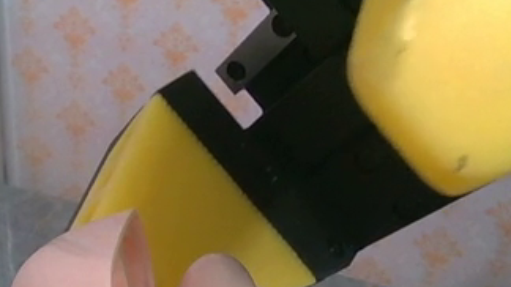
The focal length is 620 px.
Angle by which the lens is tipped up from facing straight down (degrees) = 69
